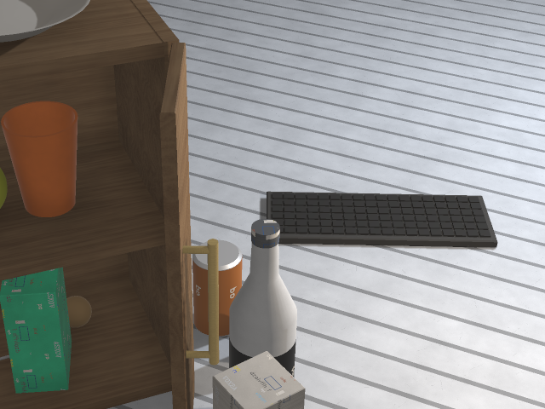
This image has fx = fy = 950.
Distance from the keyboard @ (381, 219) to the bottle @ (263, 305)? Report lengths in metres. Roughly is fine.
0.5 meters.
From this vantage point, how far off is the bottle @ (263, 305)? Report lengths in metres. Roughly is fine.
1.0 meters.
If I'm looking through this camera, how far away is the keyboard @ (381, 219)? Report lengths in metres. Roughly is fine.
1.5 meters.
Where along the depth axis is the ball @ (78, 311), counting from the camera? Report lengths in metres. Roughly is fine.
1.3 meters.
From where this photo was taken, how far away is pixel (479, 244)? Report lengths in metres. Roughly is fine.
1.5 meters.
